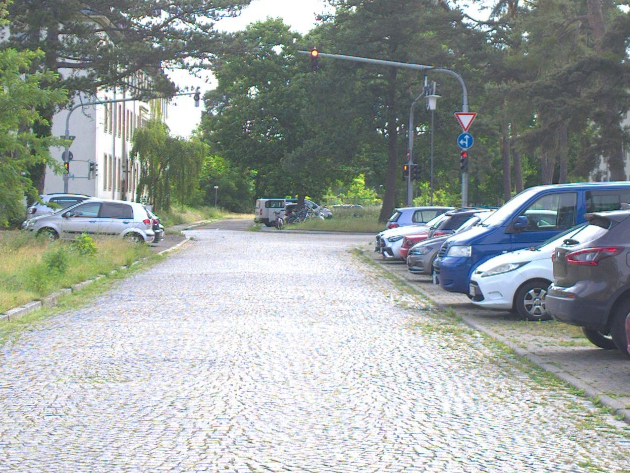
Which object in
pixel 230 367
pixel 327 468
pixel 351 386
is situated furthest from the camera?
pixel 230 367

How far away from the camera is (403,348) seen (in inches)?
749

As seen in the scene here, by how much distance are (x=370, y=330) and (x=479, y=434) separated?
1002cm

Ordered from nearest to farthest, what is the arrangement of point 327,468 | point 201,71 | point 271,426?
point 327,468
point 271,426
point 201,71

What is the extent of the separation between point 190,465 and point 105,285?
72.1 ft

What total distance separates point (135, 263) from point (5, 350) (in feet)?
69.1

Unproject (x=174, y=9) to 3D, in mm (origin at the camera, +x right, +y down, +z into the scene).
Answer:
(-5824, -9334, 71388)

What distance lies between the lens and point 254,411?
1294 cm

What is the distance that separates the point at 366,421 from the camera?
1247cm

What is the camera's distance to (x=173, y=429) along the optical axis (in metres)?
11.8

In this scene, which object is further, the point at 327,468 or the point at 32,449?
the point at 32,449

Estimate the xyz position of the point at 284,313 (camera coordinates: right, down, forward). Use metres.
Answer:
(-0.43, 1.08, 24.43)

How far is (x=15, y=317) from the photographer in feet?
73.3

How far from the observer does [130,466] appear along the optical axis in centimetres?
1011

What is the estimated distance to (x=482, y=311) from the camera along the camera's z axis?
27.4m

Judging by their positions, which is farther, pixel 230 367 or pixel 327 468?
pixel 230 367

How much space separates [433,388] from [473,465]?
15.0 feet

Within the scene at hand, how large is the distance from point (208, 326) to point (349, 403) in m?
8.24

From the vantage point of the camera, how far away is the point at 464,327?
23846 millimetres

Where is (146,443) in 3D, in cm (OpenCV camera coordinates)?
(-109, 133, 1118)

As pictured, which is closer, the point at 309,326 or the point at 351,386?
the point at 351,386

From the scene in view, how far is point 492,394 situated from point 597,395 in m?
0.98

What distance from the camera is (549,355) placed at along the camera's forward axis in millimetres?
19366
